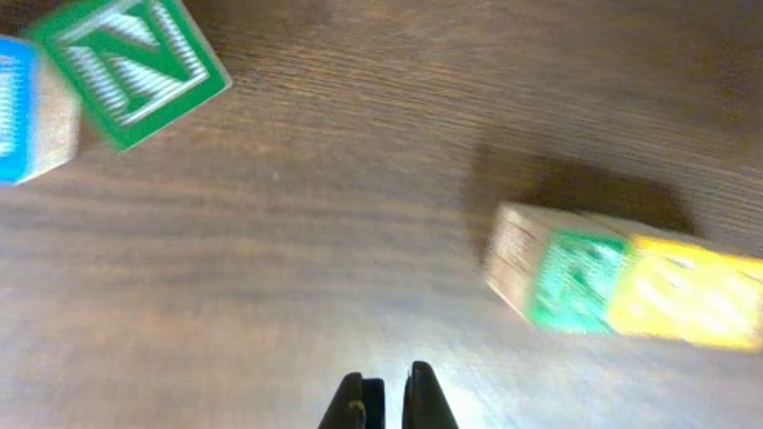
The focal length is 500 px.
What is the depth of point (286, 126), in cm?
14.8
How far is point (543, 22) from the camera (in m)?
0.15
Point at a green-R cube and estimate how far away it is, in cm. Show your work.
Location: (122, 42)
Edge pixels: (77, 91), (190, 17)
Size in pixels = √((190 - 77)² + (91 - 17)²) = 135 px
True size ≈ 2.9 cm
Distance = focal length · true size / size in pixels = 500 · 2.9 / 135 = 10.7 cm
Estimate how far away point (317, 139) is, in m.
0.15
